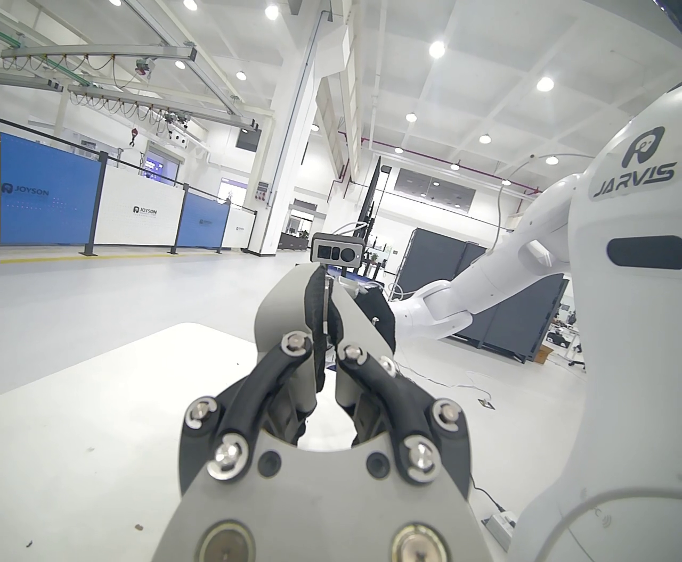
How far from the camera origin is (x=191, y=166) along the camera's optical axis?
5.96 metres

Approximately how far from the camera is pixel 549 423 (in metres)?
2.19

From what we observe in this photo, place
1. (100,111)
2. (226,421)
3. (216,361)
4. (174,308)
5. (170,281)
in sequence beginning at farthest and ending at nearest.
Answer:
(100,111) → (170,281) → (174,308) → (216,361) → (226,421)

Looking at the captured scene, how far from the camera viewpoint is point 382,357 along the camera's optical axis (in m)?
0.09

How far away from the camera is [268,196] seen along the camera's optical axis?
5.43 m

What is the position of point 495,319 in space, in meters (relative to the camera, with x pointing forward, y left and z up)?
(3.819, -2.602, -0.514)

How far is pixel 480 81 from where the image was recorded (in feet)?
14.68

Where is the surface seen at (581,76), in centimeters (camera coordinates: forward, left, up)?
(352.7, -405.1, 332.2)

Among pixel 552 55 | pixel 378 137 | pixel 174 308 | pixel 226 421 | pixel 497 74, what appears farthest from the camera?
pixel 378 137

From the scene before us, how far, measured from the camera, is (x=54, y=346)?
129.3 cm

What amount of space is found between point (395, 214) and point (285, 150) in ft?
11.09

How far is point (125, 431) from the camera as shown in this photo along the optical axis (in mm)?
361

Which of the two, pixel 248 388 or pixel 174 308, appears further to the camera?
pixel 174 308

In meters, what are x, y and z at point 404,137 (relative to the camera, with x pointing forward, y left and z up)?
(6.909, -2.166, 4.094)

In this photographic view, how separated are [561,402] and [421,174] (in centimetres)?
610.3

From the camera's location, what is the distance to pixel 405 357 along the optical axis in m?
2.88

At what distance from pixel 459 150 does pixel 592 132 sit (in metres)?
2.75

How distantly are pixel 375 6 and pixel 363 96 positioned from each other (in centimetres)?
197.3

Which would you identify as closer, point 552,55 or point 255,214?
point 552,55

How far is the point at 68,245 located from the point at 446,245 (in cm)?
470.3

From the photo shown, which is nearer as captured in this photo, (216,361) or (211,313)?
(216,361)

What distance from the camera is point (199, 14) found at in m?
4.09

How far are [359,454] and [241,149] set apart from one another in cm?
726.1
